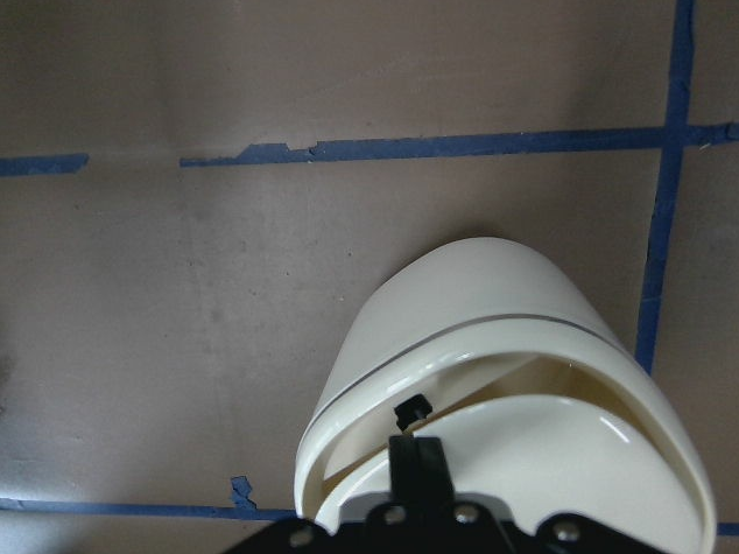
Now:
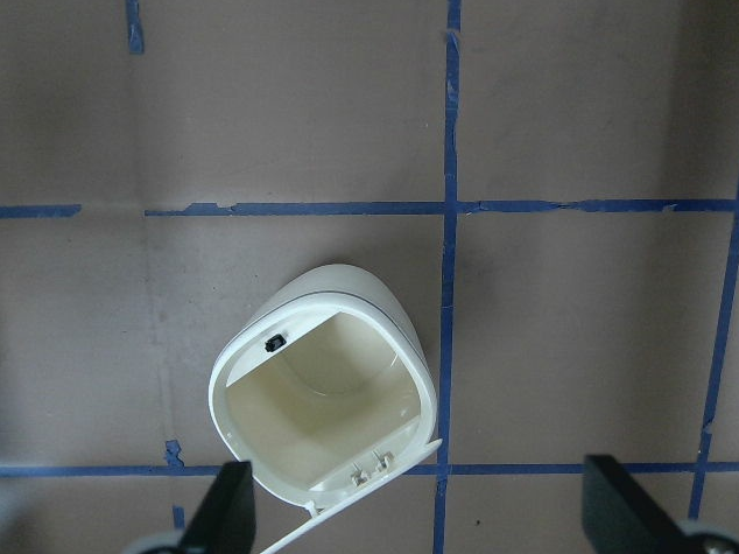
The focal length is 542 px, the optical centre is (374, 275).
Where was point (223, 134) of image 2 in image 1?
[293, 28]
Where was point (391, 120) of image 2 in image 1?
out of view
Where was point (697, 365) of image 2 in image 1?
out of view
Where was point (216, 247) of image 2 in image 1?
[288, 213]
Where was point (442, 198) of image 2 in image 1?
[660, 121]
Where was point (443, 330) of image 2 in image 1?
[643, 335]
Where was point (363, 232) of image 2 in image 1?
[520, 183]
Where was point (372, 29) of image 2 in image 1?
out of view
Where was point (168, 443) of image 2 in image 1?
[235, 481]
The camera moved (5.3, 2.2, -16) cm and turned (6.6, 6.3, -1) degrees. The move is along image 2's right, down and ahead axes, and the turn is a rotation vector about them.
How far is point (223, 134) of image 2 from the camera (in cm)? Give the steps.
Same point in image 1: (293, 28)
Lens distortion: small
Corrected for the turn = (293, 28) rotated by (-6.6, -6.3, 1) degrees = (240, 94)
Disparity in y = 94 - 134 = -40 px
Pixels from centre = 94 - 275 = -181 px
Depth = (focal length * move down - pixels from centre * move ahead) / disparity = (542 * 2.2 - (-181) * (-16)) / (-40) = (1192.4 - 2896) / (-40) = -1703.6 / (-40) = 42.6 cm
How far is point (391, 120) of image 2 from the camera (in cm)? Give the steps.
Same point in image 1: out of view, so can't triangulate
Estimated depth: about 42.3 cm
